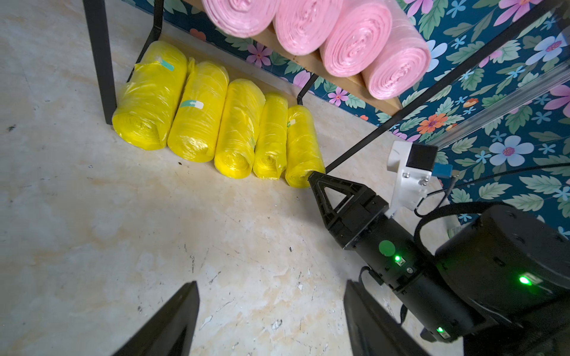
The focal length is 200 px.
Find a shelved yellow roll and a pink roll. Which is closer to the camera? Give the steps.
Shelved yellow roll: pixel (244, 104), depth ~ 27.3 cm
Pink roll: pixel (400, 64), depth ~ 16.2 cm
Compare the depths: 16.2 < 27.3
Answer: pink roll
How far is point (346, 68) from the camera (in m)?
0.15
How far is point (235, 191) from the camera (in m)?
0.28
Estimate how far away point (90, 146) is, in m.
0.22
